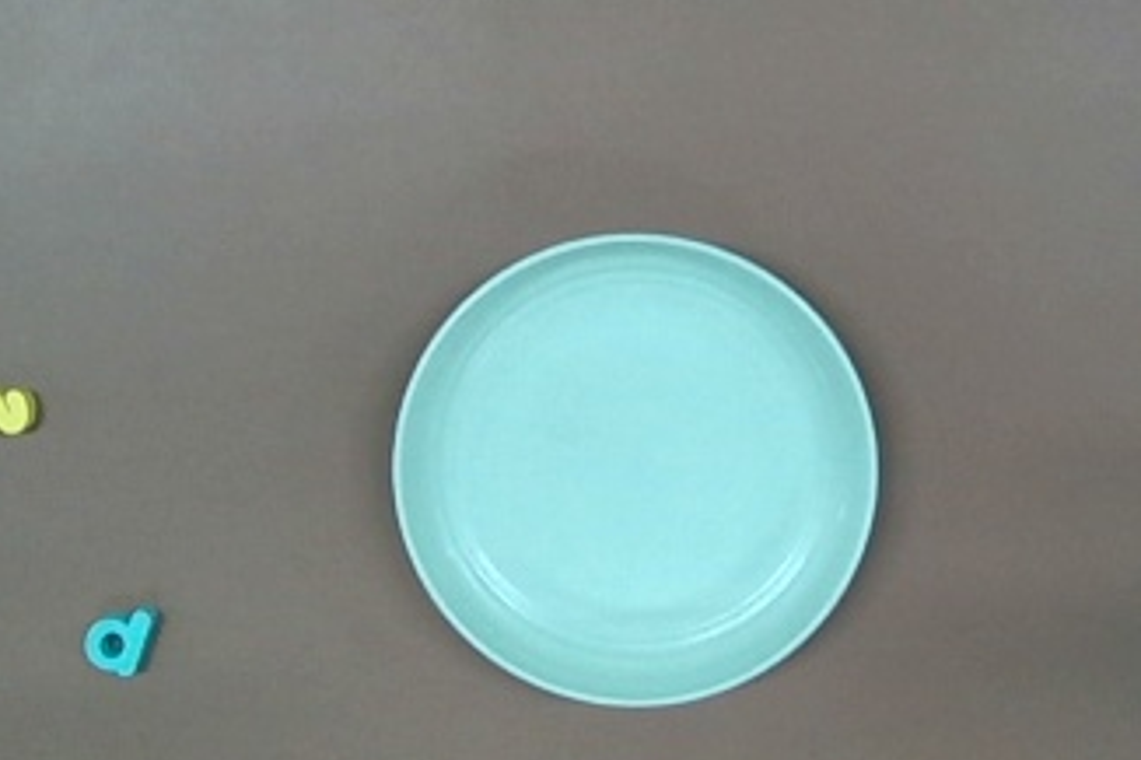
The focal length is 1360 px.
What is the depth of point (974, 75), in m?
0.554
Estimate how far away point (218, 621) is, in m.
0.593
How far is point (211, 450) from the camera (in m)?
0.581
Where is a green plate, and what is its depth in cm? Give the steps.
Position in the image: (631, 467)
Endpoints: (393, 471), (880, 471)
Size in the image = 880 - 393 = 487 px
Real size ≈ 19.9 cm
Distance = focal length * real size / size in the image = 1360 * 19.9 / 487 = 55.6 cm
